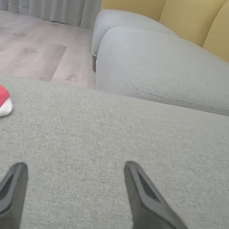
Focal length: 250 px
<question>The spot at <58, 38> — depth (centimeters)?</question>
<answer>I'd say 258.8 cm.</answer>
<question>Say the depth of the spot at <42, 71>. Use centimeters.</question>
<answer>161.2 cm from the camera.</answer>
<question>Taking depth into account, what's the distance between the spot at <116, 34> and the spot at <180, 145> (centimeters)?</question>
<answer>Somewhere around 110.6 cm.</answer>
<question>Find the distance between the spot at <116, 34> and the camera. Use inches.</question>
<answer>The camera is 52.1 in from the spot at <116, 34>.</answer>
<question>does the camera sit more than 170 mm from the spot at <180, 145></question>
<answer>yes</answer>
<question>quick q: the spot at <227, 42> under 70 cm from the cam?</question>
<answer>no</answer>
